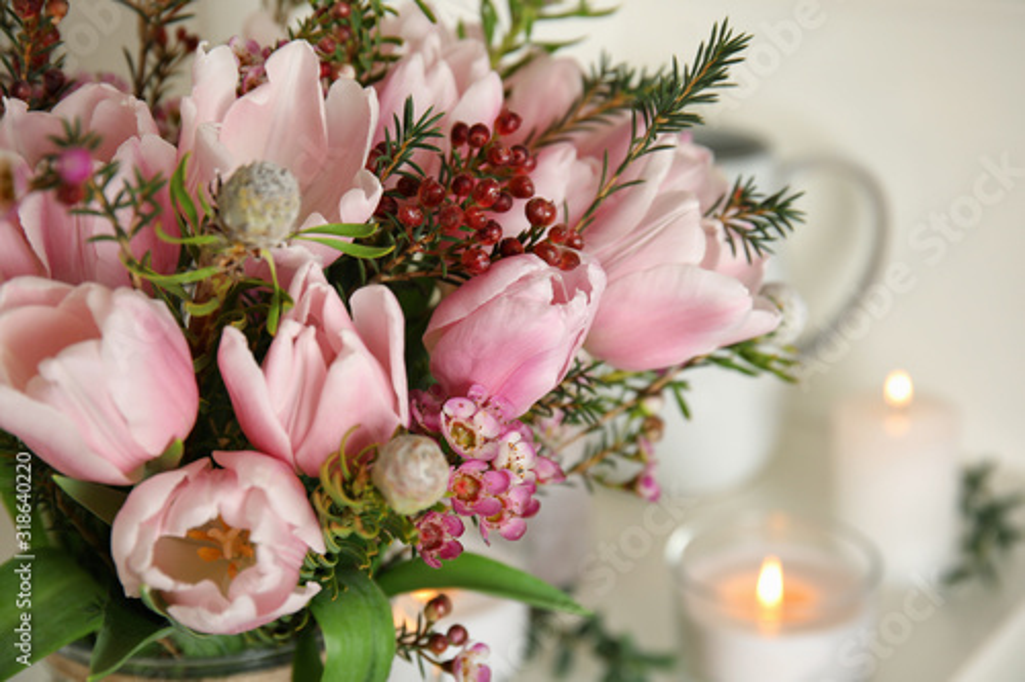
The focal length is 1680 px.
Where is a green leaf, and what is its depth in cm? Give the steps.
Location: (478, 582)
Opposite edges: (380, 576), (589, 613)
Apparent size = sqrt((589 - 380)^2 + (613 - 576)^2) = 212 px
Physical size: about 5.8 cm
Distance from the camera = focal length * physical size / apparent size = 1680 * 5.8 / 212 = 46.0 cm
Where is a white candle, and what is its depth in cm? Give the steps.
Location: (773, 603)
Opposite edges: (679, 597), (874, 609)
Apparent size = sqrt((874 - 679)^2 + (609 - 597)^2) = 195 px
Physical size: about 7.6 cm
Distance from the camera = focal length * physical size / apparent size = 1680 * 7.6 / 195 = 65.5 cm
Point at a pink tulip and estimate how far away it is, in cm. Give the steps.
Location: (669, 265)
Opposite edges: (622, 125), (683, 361)
Apparent size = sqrt((683 - 622)^2 + (361 - 125)^2) = 244 px
Physical size: about 5.9 cm
Distance from the camera = focal length * physical size / apparent size = 1680 * 5.9 / 244 = 40.6 cm
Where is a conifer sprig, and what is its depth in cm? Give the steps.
Location: (671, 107)
Opposite edges: (577, 228), (741, 33)
Apparent size = sqrt((741 - 577)^2 + (228 - 33)^2) = 255 px
Physical size: about 6.2 cm
Distance from the camera = focal length * physical size / apparent size = 1680 * 6.2 / 255 = 40.8 cm
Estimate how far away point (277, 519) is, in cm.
36.6
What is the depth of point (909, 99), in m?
0.811
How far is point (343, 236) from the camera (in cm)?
37.9
